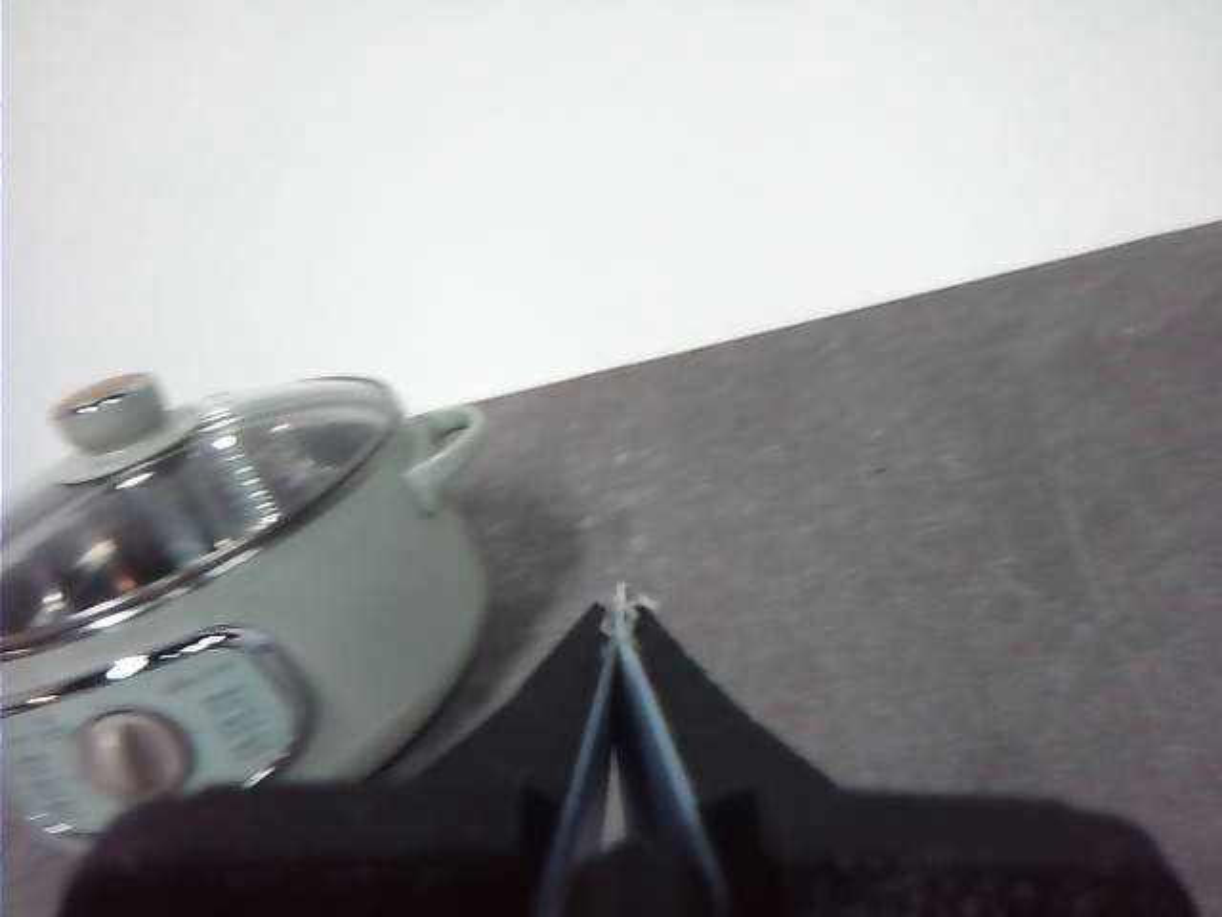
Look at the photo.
[INFO] grip width for the lid knob at <117, 411>: 5cm
